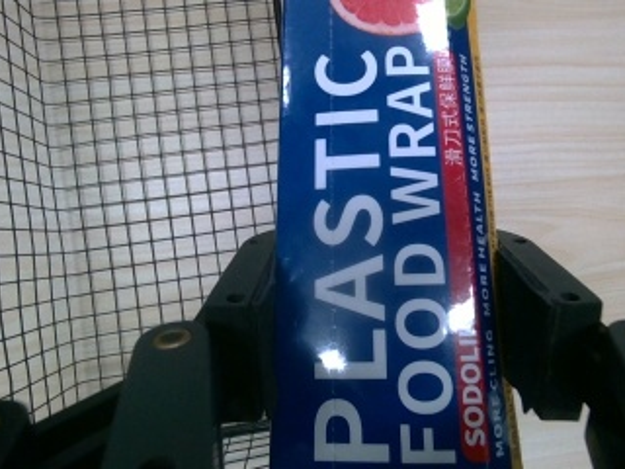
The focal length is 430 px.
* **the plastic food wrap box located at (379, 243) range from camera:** 8.0 cm
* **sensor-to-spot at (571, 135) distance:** 27.6 cm
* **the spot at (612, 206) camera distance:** 27.5 cm
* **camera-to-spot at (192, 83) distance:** 27.4 cm
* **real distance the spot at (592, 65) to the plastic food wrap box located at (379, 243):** 29.4 cm
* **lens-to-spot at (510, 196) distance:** 27.4 cm
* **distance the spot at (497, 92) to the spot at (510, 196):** 7.0 cm
